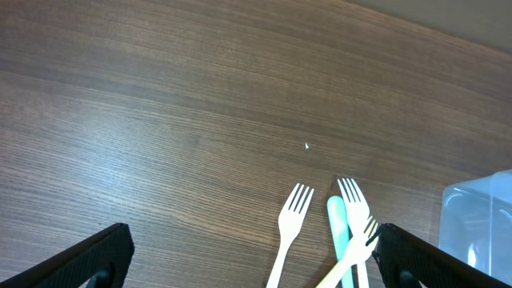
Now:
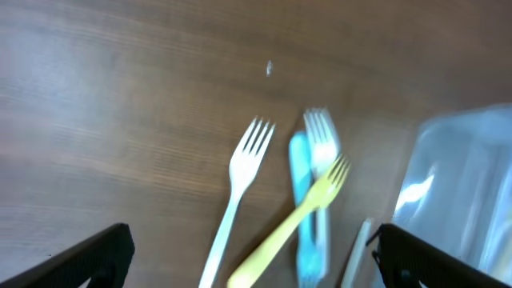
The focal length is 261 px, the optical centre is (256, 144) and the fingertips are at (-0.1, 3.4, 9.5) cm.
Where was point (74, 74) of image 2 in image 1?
[171, 148]
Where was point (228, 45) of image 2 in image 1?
[277, 128]
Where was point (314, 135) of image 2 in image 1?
[348, 197]
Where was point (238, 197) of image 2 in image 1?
[286, 248]
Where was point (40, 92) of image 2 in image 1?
[148, 160]
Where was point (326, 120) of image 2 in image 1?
[357, 185]
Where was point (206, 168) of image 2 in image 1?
[259, 221]
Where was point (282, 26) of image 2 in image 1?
[316, 114]
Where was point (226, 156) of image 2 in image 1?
[276, 211]
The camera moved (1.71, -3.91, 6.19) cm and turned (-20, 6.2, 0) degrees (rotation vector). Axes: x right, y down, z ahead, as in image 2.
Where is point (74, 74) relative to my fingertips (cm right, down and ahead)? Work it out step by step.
In image 1: (171, 148)
Lens distortion: small
With the camera's turn undone = (171, 148) rotated by (20, -6.2, 0) degrees = (132, 51)
Parallax in x = 132 - 74 = 58 px
Pixels from centre = 132 - 256 = -124 px
Depth = (focal length × move right - pixels from centre × move ahead) / parallax = (261 × 1.71 - (-124) × 6.19) / 58 = (446.31 - (-767.56)) / 58 = 1213.87 / 58 = 20.9 cm
Right of the camera ≈ -14.8 cm
Down from the camera ≈ -5.7 cm
From the fingertips = (right, down, depth) - fingertips = (-14.8, -5.7, 20.9) - (-0.1, 3.4, 9.5) = (-14.7, -9.1, 11.4) cm
If I closed now, would that point be between the fingertips? no
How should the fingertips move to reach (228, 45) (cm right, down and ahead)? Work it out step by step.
In image 1: (277, 128)
Lens distortion: small
With the camera's turn undone = (277, 128) rotated by (20, -6.2, 0) degrees = (249, 31)
Parallax in x = 249 - 228 = 21 px
Pixels from centre = 249 - 256 = -7 px
Depth = (focal length × move right - pixels from centre × move ahead) / parallax = (261 × 1.71 - (-7) × 6.19) / 21 = (446.31 - (-43.33)) / 21 = 489.64 / 21 = 23.3 cm
Right of the camera = (x - centre x) × depth / focal length = (228 - 256) × 23.3 / 261 = -2.5 cm
Down from the camera = (y - centre y) × depth / focal length = (45 - 144) × 23.3 / 261 = -8.8 cm
From the fingertips = (right, down, depth) - fingertips = (-2.5, -8.8, 23.3) - (-0.1, 3.4, 9.5) = (-2.4, -12.2, 13.8) cm
If I closed now, would that point be between the fingertips? no
